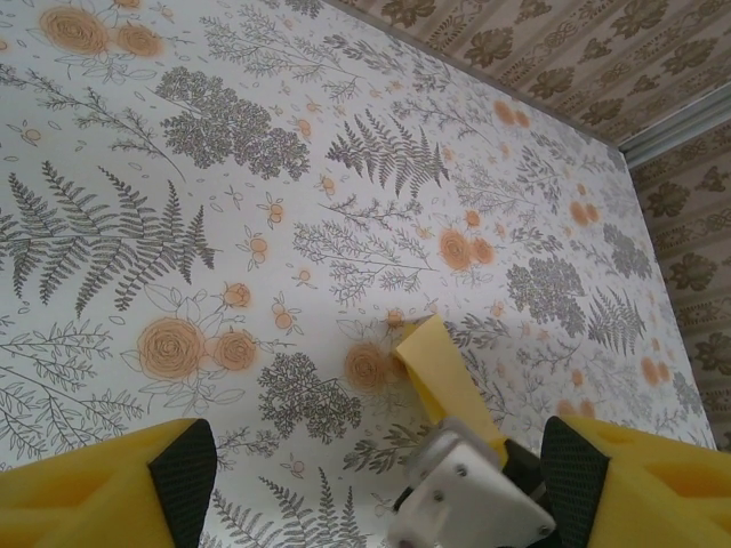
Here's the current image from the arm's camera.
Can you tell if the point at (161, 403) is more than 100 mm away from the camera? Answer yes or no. yes
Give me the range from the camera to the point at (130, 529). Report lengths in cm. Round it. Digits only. 6
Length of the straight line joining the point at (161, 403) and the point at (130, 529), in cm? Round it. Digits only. 23
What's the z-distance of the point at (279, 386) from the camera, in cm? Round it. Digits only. 31
